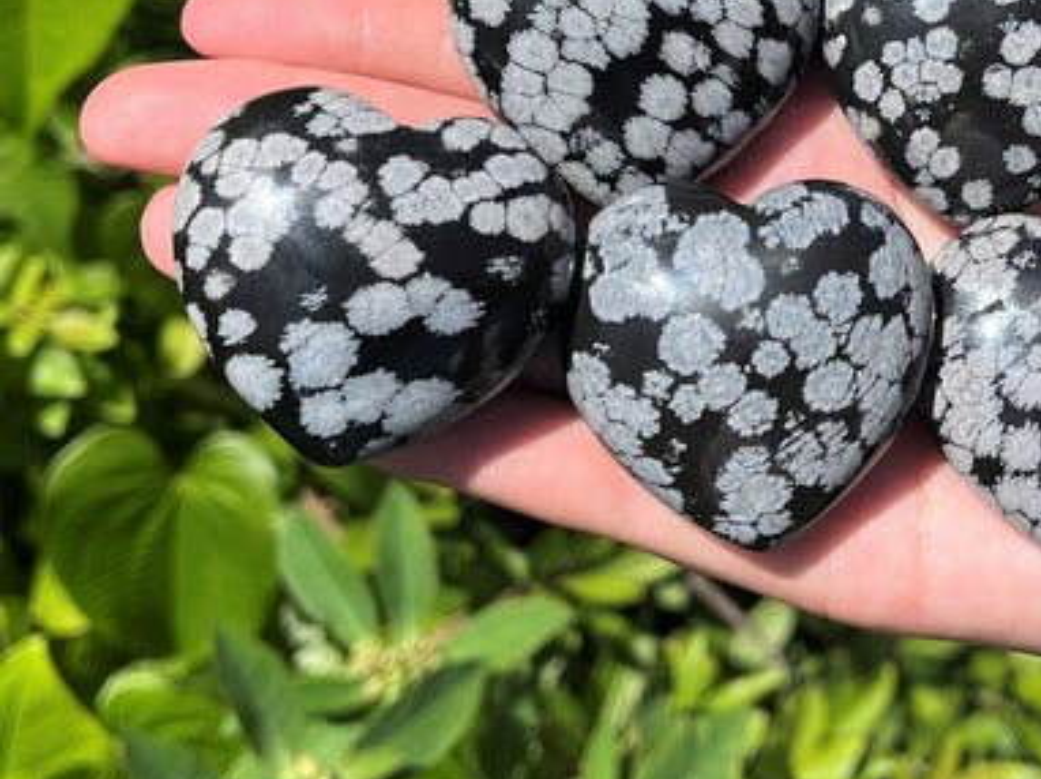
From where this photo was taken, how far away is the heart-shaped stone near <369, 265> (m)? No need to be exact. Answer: 0.30 meters
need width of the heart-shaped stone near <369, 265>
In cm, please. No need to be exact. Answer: 5 centimeters
